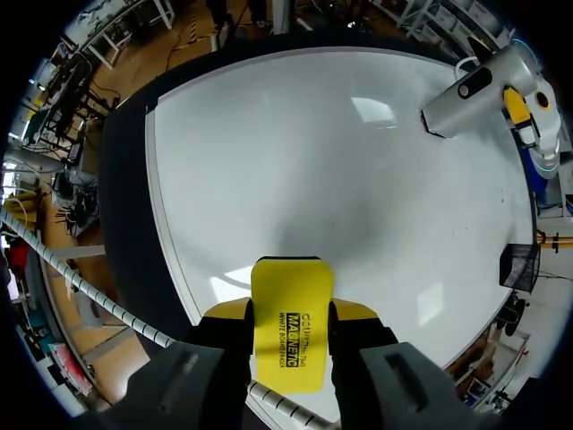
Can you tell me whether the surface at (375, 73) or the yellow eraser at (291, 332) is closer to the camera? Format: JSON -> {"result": "yellow eraser at (291, 332)"}
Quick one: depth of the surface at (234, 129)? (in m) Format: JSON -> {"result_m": 0.182}
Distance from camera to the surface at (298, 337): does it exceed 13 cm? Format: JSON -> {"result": false}
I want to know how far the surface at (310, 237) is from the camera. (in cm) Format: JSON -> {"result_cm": 17.9}
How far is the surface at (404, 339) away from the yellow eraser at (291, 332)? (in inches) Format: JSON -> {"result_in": 7.6}
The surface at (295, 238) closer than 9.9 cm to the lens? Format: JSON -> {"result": false}
